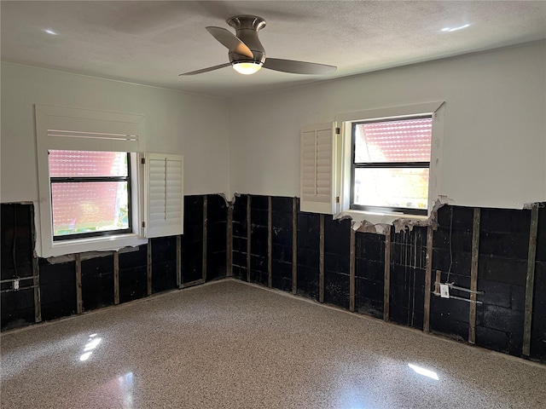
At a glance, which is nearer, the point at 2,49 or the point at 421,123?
the point at 2,49

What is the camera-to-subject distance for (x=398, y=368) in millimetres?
2967

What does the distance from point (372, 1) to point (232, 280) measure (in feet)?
13.2

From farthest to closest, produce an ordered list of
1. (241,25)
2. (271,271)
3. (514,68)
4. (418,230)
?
1. (271,271)
2. (418,230)
3. (514,68)
4. (241,25)

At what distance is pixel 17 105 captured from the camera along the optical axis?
353 centimetres

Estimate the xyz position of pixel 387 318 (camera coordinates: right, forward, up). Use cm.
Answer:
(115, 386, -114)

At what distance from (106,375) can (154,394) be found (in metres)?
0.50

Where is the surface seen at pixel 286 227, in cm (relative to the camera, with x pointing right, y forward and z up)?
(16, 473, -29)

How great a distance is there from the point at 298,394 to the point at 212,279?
2.85 m

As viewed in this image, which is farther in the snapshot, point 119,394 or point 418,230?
point 418,230

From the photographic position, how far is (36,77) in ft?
11.9

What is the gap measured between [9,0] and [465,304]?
154 inches

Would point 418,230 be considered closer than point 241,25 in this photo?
No

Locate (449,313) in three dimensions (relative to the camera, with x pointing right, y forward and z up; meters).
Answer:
(1.58, 3.46, -0.97)

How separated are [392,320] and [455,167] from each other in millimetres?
1609

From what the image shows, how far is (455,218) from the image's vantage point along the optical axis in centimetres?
336

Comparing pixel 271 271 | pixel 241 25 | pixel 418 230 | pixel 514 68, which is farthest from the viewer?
pixel 271 271

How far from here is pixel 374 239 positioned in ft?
12.9

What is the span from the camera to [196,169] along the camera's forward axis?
4.97 metres

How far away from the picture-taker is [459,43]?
2.90m

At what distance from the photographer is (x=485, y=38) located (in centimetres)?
278

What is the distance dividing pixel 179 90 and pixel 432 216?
3.23 meters

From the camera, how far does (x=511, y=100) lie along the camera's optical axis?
119 inches
